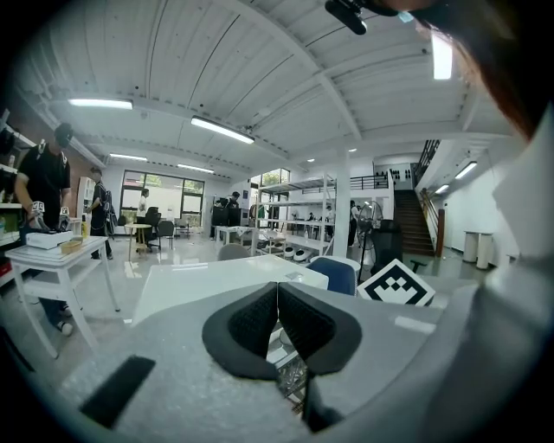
### Distance of the spot at (170, 144) from the lens?
The image puts the spot at (170, 144) at a depth of 9.1 ft.

### distance from the spot at (252, 97) to the spot at (170, 144)?
In the real scene, the spot at (252, 97) and the spot at (170, 144) are separated by 9.4 ft, point to point.

### I need the actual distance from the spot at (344, 117) to the spot at (272, 297), not the on-screen one.
The estimated distance from the spot at (272, 297) to the spot at (344, 117) is 8.1 ft.

### How far into the scene is the spot at (242, 198), counting from the camera?
The distance between the lens and the spot at (242, 198) is 16.6 ft.

### Along the viewing direction, how far away is the spot at (344, 117)?
The spot at (344, 117) has a depth from the camera of 5.3 ft.

### In this picture, how far from the camera is the spot at (252, 97)?
The spot at (252, 97) lies at roughly 5.3 ft from the camera.

### Tell me how far into the scene the spot at (310, 137) sits, measured from the camera.
Seen from the camera, the spot at (310, 137) lies at a depth of 8.7 ft.

### Can you tell me which is farther away, the spot at (228, 138) or the spot at (272, 297)?
Of the two, the spot at (228, 138) and the spot at (272, 297), the farther is the spot at (228, 138).

